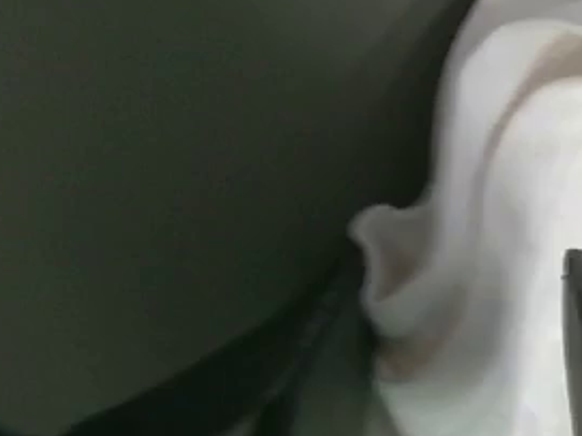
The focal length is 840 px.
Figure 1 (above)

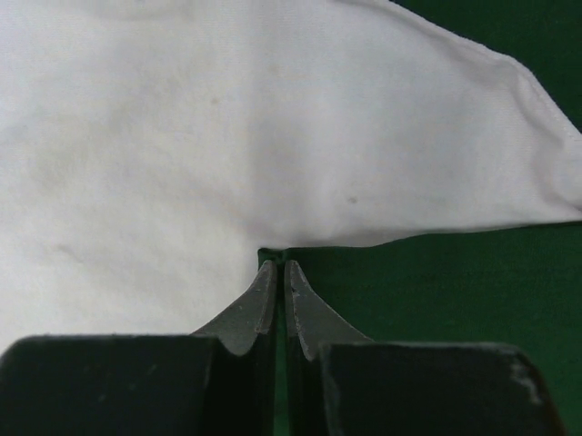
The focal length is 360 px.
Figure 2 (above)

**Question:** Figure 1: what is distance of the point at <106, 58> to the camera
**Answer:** Roughly 119mm.

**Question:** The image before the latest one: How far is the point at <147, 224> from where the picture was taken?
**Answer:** It's about 129mm away.

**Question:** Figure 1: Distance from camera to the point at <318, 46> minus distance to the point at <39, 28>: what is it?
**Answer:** Estimated 21mm.

